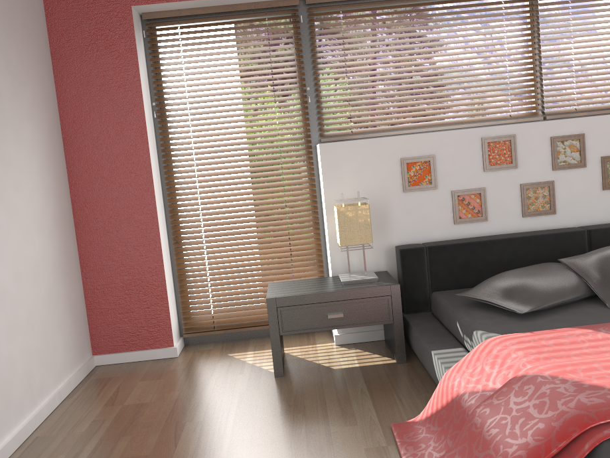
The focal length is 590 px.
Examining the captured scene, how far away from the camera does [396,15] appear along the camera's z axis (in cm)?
368

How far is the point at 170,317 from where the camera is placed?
361 centimetres

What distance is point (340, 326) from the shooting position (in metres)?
3.08

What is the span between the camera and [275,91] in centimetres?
371

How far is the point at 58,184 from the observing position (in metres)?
3.34

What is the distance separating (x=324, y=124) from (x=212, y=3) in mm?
986

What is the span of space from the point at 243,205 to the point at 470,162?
4.62 feet

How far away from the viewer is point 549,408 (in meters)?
1.71

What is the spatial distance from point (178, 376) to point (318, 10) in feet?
7.68

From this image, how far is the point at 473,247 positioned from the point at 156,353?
1.99m

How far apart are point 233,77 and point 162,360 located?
5.90ft

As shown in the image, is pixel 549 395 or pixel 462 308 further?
pixel 462 308

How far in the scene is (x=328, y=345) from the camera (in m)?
3.54

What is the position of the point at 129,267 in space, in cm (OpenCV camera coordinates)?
(-106, 23, 356)

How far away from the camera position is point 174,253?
3.77m

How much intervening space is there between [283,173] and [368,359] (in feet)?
4.23

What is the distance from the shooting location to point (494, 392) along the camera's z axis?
1983 mm

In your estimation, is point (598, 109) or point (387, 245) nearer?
point (387, 245)

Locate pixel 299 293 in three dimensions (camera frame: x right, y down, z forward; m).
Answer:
(-0.03, 0.34, 3.09)

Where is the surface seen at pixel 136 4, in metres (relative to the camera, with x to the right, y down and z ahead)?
(-0.98, -1.30, 3.39)

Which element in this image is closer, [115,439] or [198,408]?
[115,439]

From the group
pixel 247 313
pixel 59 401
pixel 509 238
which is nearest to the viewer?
pixel 59 401

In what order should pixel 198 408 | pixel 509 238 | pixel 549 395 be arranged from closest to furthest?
pixel 549 395, pixel 198 408, pixel 509 238
